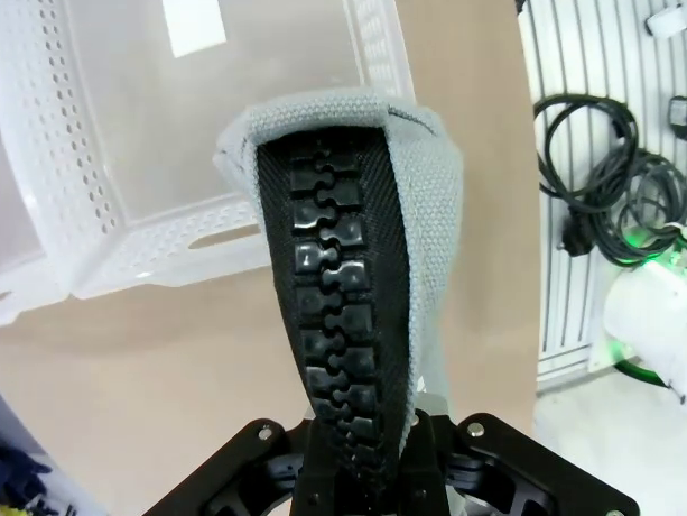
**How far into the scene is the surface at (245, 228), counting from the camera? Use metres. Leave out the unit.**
0.232

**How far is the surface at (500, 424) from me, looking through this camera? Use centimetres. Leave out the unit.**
9.9

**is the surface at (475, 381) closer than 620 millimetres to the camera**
Yes.

